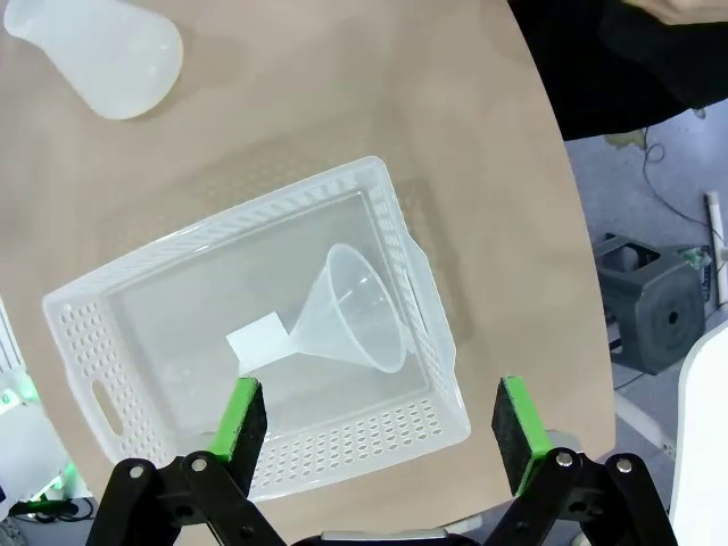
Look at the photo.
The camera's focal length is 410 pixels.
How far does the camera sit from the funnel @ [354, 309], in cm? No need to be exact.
35cm
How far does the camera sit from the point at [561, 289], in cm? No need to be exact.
35cm
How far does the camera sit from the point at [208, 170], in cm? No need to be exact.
32cm
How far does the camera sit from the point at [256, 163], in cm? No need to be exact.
33cm
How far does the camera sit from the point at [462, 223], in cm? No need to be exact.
34cm
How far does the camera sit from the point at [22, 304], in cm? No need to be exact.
33cm
